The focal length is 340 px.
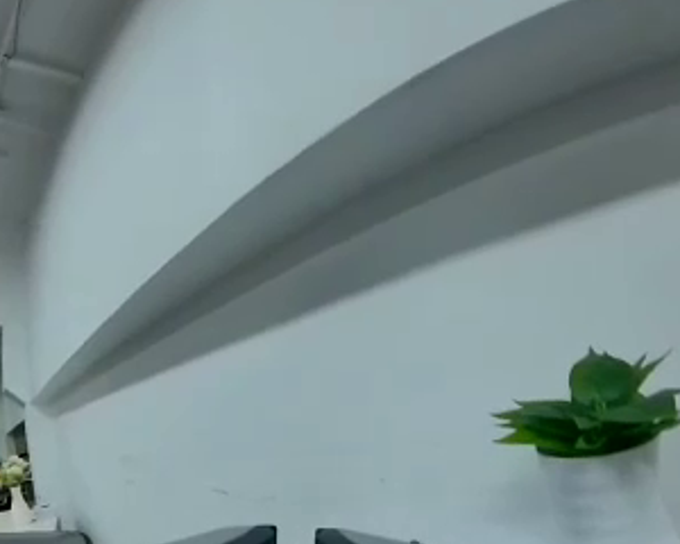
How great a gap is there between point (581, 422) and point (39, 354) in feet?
7.62

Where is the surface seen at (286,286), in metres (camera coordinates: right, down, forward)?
(-0.098, 0.025, 0.632)

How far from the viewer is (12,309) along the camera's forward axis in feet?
6.61

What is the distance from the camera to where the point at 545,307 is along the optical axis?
0.39 m

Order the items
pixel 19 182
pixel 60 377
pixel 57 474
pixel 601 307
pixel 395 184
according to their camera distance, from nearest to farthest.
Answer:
1. pixel 601 307
2. pixel 395 184
3. pixel 60 377
4. pixel 57 474
5. pixel 19 182

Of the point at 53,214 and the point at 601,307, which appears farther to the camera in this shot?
the point at 53,214

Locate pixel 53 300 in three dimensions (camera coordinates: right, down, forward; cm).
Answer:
(-132.1, 5.9, 128.8)

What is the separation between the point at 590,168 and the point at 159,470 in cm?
121.5

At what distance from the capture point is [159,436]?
85.5 centimetres

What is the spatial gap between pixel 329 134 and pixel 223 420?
616 mm

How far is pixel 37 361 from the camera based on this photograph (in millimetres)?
1551

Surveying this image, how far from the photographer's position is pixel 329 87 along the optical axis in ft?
1.39

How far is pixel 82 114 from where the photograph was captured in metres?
1.32

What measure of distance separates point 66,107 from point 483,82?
2312mm

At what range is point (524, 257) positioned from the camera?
1.367 feet

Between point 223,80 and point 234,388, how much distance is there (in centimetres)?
60.1

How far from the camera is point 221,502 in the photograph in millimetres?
665

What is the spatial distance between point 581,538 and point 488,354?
24.4 centimetres

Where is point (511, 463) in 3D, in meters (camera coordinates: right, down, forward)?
(0.227, 0.229, 0.372)

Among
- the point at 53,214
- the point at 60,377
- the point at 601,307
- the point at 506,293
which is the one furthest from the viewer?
the point at 53,214

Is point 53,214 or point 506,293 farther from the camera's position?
point 53,214

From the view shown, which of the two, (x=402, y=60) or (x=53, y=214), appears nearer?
(x=402, y=60)

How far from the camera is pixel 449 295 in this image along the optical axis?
46.1cm
